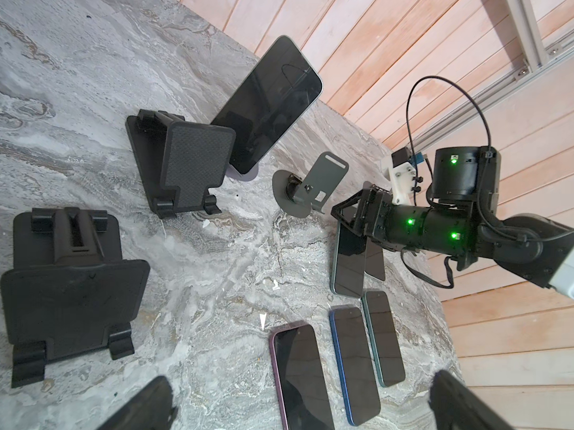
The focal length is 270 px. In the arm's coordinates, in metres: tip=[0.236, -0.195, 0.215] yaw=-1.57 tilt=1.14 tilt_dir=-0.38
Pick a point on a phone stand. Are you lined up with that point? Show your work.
Phone stand: pixel (72, 290)
Spot straight below the gripper: (147, 401)
Gap right in the image ~ -0.076 m
Gap up in the image ~ 0.052 m
Image right, in the arm's axes = (cos(yaw), sin(yaw)) = (cos(-1.57), sin(-1.57)) = (0.001, -1.000)
Image up, in the arm's axes = (-sin(yaw), cos(yaw)) = (1.000, 0.001)
Move = gap right * image right + gap up * image up = -0.076 * (0.001, -1.000) + 0.052 * (1.000, 0.001) = (0.052, 0.076) m
Goal = tip + move = (0.236, -0.195) + (0.052, 0.076) = (0.288, -0.119) m
Length of the move = sqrt(0.052**2 + 0.076**2) = 0.092 m
Lined up (within 0.02 m)? 0.092 >= 0.02, so no
